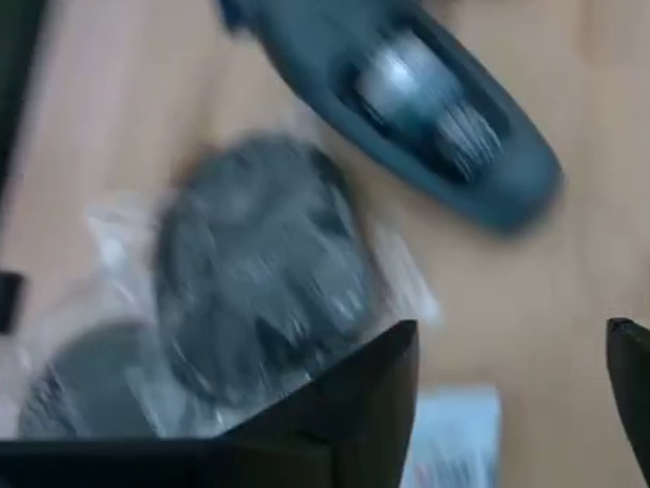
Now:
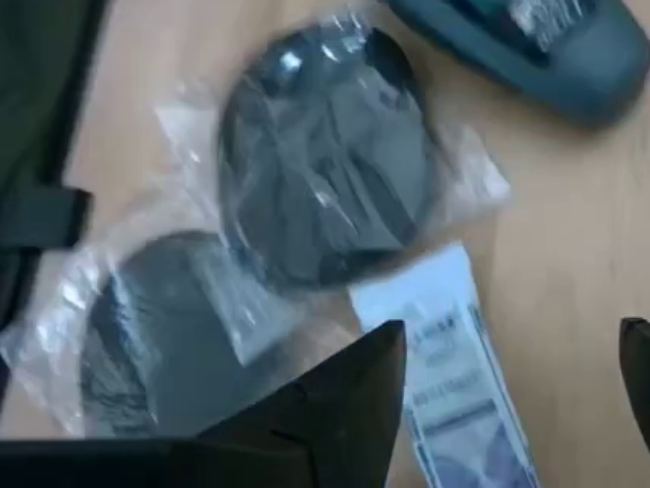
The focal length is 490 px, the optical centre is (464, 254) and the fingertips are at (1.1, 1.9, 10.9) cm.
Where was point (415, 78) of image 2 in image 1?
[348, 193]
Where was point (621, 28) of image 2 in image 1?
[534, 149]
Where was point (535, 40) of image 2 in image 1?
[458, 159]
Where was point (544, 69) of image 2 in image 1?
[466, 183]
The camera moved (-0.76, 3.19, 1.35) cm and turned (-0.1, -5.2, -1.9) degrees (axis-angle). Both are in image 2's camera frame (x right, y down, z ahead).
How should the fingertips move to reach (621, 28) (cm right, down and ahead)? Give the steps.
Match in image 1: (534, 149)
Lens distortion: small
With the camera's turn undone = (534, 149) rotated by (0.1, 5.2, 1.9) degrees = (584, 149)
Disparity in y = 149 − 28 = 121 px
Pixels from centre = 149 − 254 = -105 px
Depth = (focal length × move down − pixels from centre × move ahead) / disparity = (490 × 3.19 − (-105) × 1.35) / 121 = (1563.1 − (-141.75)) / 121 = 1704.85 / 121 = 14.1 cm
Right of the camera = (x − centre x) × depth / focal length = (621 − 464) × 14.1 / 490 = 4.5 cm
Down from the camera = (y − centre y) × depth / focal length = (28 − 254) × 14.1 / 490 = -6.5 cm
From the fingertips = (right, down, depth) − fingertips = (4.5, -6.5, 14.1) − (1.1, 1.9, 10.9) = (3.4, -8.4, 3.2) cm
Is that point where the fingertips would close? no
